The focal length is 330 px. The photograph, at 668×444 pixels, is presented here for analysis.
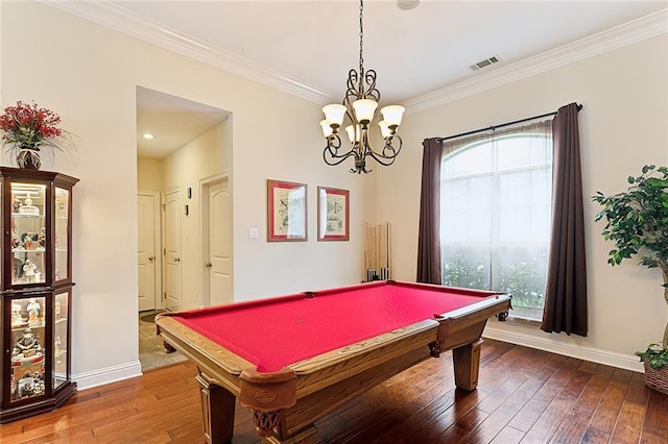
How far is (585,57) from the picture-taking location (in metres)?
3.40

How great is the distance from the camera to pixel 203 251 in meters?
4.54

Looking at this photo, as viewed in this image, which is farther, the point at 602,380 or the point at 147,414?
the point at 602,380

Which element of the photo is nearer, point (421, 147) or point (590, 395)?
point (590, 395)

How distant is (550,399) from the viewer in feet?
8.31

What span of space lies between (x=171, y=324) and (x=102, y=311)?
1591 millimetres

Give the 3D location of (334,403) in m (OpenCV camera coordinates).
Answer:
(0.00, 0.86, 1.55)

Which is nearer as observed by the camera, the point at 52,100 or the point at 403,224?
the point at 52,100

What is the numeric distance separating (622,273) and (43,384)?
5000 mm

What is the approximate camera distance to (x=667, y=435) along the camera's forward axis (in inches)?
81.7

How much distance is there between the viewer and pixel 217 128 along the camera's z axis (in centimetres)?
411

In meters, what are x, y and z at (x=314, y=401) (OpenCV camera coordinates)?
(-0.09, 0.81, 1.47)

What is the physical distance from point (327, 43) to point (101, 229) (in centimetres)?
276

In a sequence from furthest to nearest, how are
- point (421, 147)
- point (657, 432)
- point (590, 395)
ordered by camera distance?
point (421, 147), point (590, 395), point (657, 432)

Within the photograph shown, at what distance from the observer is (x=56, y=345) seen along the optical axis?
2561 millimetres

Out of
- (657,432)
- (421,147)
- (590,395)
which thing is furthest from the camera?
(421,147)

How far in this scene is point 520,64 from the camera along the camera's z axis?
376cm

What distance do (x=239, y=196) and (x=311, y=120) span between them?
1.53 metres

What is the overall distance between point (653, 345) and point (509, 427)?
5.83 ft

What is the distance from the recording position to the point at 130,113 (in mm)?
2996

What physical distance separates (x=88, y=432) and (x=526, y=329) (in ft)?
13.7

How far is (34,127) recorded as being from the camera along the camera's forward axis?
239cm

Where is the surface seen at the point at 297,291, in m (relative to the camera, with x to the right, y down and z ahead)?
(-0.47, 0.91, 4.30)
